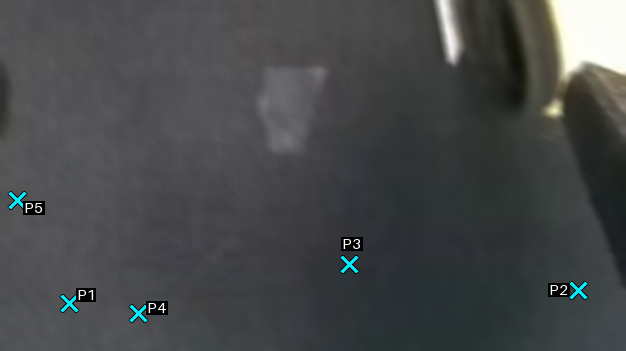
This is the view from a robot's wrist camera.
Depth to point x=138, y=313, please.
234 millimetres
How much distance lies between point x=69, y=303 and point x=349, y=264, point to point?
90 millimetres
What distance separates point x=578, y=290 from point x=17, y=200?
186 millimetres
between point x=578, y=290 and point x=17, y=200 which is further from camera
point x=578, y=290
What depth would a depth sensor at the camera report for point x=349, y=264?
245 millimetres
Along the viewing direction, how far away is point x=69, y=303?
229 millimetres
